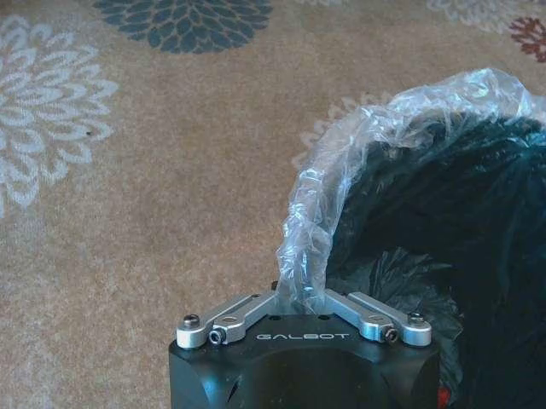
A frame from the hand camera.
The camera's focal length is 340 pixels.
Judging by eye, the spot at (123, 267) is 0.451 m from the camera.
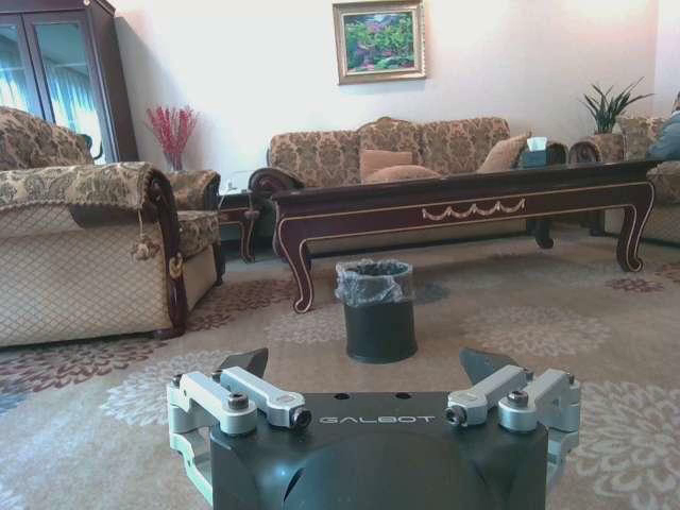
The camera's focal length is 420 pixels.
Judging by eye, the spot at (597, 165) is 1.736 m from the camera.
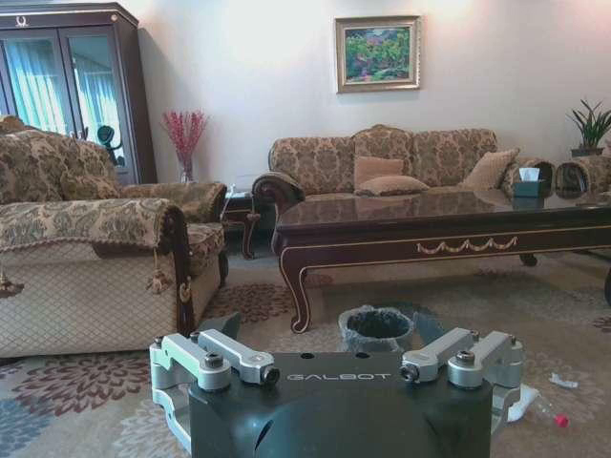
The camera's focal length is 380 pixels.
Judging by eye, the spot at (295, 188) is 2.886 m from the camera.
